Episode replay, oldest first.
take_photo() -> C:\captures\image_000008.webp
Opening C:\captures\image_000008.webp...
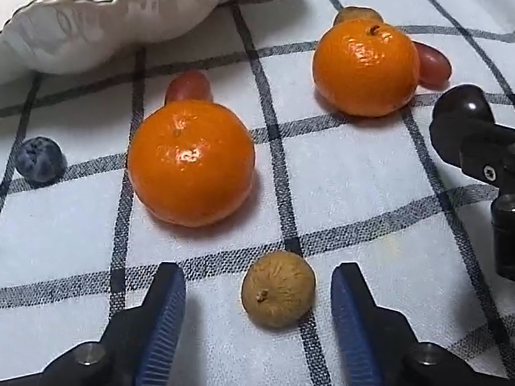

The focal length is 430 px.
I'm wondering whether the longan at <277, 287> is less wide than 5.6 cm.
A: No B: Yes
B
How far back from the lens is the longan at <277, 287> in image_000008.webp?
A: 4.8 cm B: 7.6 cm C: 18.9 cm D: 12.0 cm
D
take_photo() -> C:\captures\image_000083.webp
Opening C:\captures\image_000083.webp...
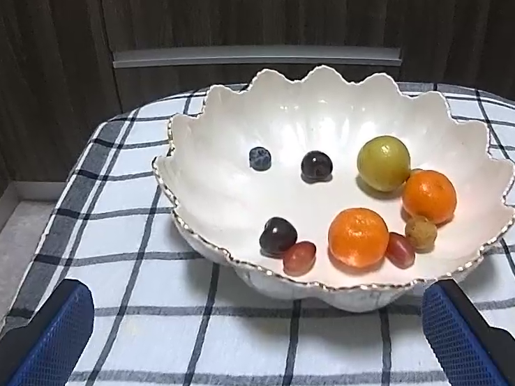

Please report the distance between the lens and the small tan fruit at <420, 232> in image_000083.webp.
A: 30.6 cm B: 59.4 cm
A
